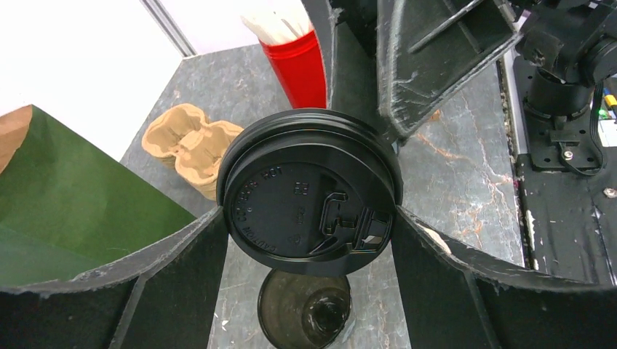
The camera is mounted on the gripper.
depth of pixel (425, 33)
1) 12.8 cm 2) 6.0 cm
1

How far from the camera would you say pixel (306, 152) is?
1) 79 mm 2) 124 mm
2

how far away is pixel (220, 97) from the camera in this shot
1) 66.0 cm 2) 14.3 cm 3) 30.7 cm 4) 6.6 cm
1

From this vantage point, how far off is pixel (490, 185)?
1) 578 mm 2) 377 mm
2

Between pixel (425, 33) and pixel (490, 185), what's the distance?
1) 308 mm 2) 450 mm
1

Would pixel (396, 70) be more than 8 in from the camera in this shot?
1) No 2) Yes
1

